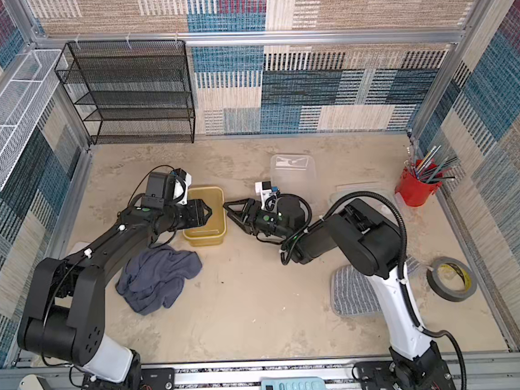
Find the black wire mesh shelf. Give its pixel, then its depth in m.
(123, 91), 1.114 m
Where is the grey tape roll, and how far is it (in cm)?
(434, 282), 86.9 cm
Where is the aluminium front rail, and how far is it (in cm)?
(231, 386), 76.8 cm
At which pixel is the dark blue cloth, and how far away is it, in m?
(153, 275), 0.865 m
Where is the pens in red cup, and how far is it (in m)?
(430, 167), 1.001 m
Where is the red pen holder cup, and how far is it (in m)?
(414, 192), 1.011 m
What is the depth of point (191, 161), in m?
1.167
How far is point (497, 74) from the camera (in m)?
0.866
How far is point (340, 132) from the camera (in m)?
1.270
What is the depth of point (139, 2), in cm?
88.9
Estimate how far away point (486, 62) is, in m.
0.904
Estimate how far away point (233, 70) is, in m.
1.072
